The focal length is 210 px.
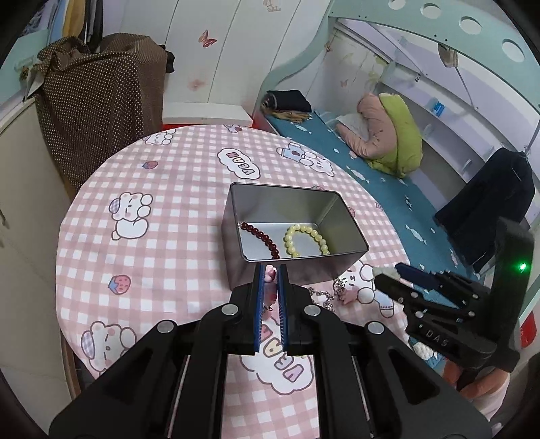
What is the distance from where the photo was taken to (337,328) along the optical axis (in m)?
0.066

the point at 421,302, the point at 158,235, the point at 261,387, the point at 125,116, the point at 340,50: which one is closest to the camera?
the point at 421,302

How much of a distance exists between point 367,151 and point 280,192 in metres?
1.312

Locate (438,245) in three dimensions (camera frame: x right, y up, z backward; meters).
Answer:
(1.041, -0.174, -0.971)

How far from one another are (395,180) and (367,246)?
1439 millimetres

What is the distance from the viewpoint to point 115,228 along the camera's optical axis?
0.200m

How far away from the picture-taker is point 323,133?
1.421m

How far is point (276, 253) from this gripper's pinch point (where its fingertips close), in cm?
11.8

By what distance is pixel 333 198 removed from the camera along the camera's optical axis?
0.268m

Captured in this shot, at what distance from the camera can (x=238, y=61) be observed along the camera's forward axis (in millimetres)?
1133

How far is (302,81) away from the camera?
1403mm

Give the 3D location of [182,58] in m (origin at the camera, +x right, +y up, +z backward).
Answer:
(-0.576, 1.033, -0.966)

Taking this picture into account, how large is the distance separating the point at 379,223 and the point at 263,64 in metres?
1.417

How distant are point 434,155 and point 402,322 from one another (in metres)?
1.699

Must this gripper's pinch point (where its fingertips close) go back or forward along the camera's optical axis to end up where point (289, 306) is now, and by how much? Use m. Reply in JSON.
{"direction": "back", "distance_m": 0.048}

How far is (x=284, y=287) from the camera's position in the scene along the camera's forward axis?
94 mm

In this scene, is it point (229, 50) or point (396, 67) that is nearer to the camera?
point (229, 50)

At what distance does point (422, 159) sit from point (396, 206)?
0.772 metres

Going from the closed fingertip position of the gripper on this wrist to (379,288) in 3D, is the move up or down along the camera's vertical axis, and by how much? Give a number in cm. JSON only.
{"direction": "down", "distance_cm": 3.6}

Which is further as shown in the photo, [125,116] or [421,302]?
[125,116]

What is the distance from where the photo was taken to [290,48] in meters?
1.150

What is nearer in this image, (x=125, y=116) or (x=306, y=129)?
(x=125, y=116)

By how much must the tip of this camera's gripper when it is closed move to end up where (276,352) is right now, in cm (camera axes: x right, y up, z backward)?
(0.6, -9.7, -4.2)

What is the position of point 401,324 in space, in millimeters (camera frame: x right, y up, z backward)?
(192, -156, -230)

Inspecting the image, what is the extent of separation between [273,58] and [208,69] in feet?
1.541

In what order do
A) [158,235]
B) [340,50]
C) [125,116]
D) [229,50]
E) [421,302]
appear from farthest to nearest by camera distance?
[340,50] → [229,50] → [125,116] → [158,235] → [421,302]

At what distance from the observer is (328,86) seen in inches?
58.95
